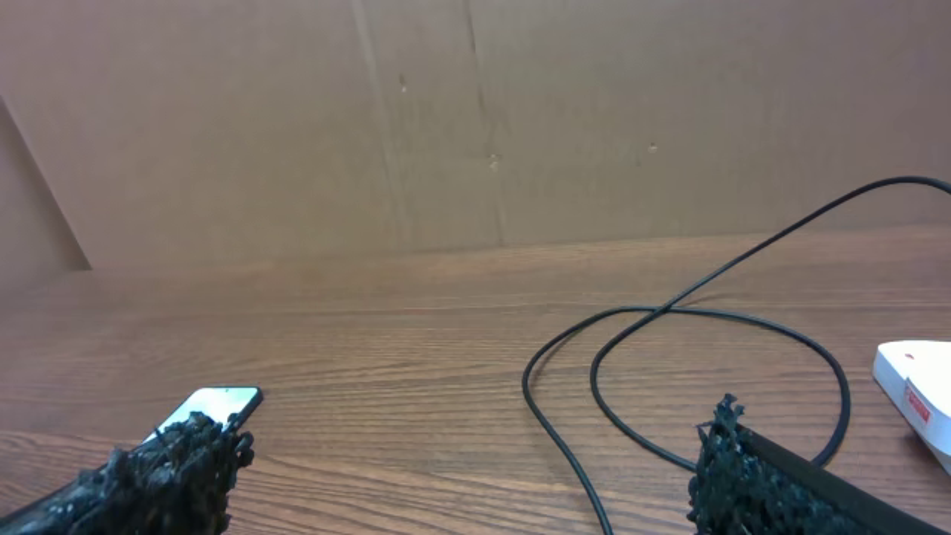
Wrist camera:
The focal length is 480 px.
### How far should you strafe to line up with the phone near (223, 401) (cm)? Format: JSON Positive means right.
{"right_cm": -22.5}

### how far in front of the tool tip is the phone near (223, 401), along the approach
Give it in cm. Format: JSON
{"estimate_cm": 26.9}

